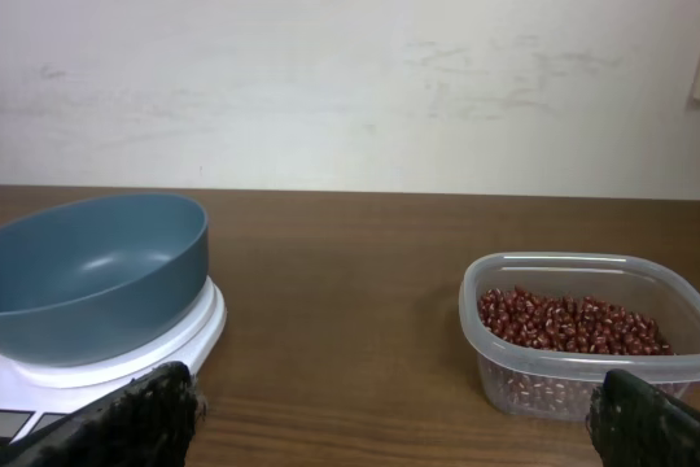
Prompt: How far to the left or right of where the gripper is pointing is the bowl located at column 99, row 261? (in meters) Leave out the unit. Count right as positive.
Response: -0.269

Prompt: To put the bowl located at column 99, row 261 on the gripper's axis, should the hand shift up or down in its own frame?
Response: down

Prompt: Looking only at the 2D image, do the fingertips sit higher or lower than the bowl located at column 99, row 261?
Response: Lower

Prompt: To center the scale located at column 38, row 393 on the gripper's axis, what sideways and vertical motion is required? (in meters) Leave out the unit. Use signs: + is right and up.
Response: -0.247, -0.147

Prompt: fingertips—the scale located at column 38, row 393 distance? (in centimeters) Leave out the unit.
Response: 31.9

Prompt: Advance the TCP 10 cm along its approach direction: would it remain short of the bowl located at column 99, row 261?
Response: Yes

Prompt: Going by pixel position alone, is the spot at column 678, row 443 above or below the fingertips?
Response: Below

